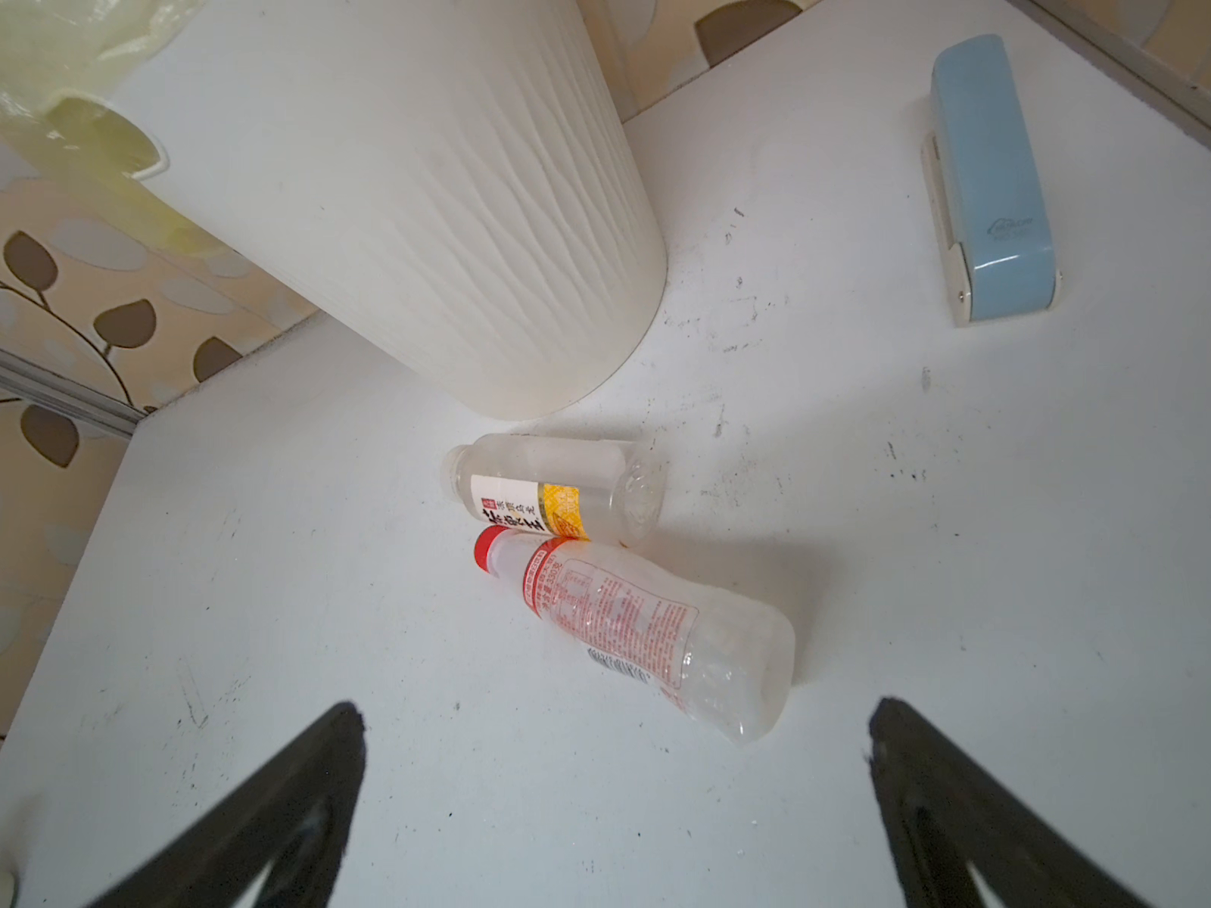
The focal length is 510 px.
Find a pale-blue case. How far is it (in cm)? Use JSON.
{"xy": [991, 180], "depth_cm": 25.4}
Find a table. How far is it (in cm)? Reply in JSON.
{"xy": [269, 551], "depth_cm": 47.8}
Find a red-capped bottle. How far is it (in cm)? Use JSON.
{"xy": [645, 629], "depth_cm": 23.0}
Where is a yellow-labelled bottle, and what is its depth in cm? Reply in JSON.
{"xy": [554, 490], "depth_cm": 29.1}
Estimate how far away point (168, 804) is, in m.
0.40
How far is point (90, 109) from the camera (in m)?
0.19
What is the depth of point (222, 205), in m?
0.23
